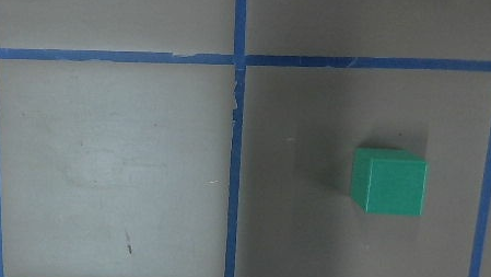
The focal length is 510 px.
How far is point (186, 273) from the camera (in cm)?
52.5
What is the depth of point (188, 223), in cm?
51.2
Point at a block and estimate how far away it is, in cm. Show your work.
Pixel: (388, 183)
Edge pixels: (352, 179), (424, 184)
Apparent span = sqrt((424 - 352)**2 + (184 - 179)**2) = 72 px
Physical span ~ 6.1 cm
Depth = focal length * physical span / apparent span = 510 * 6.1 / 72 = 43.2 cm
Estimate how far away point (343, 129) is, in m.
0.48
